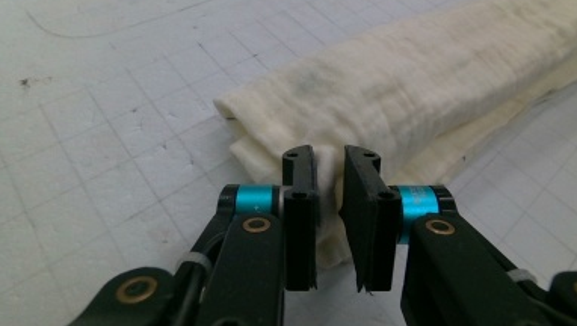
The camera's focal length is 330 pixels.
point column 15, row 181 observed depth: 0.12 meters
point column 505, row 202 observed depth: 0.14 meters
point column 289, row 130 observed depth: 0.12 meters
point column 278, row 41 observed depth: 0.19 meters
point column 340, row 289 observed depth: 0.12 meters
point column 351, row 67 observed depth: 0.14 meters
